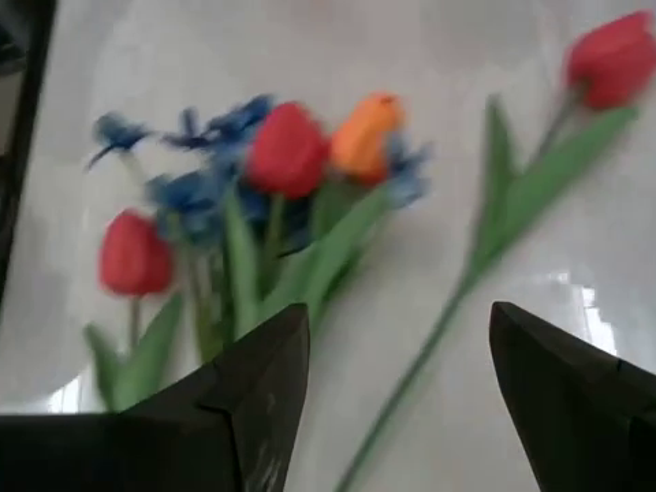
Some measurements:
how wide would u say the red tulip at [137, 254] is
(in centimeters) roughly 3.5 cm
In the actual world, the broad green leaf at [142, 371] is how far from the red tulip at [137, 254] in centimeters? roughly 5.9 cm
